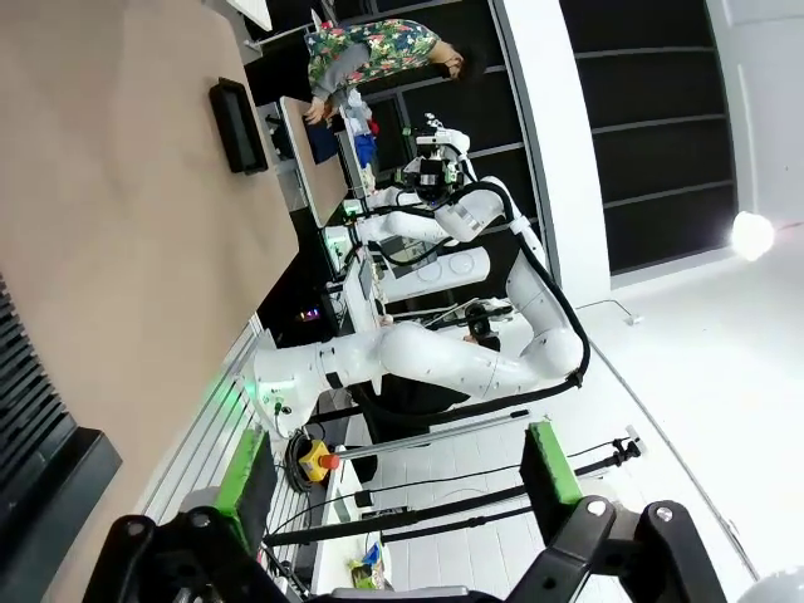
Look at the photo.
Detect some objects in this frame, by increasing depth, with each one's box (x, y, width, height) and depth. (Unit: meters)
- black rectangular tray: [209, 78, 59, 97]; 0.784 m
- round white lamp: [731, 211, 44, 50]; 2.341 m

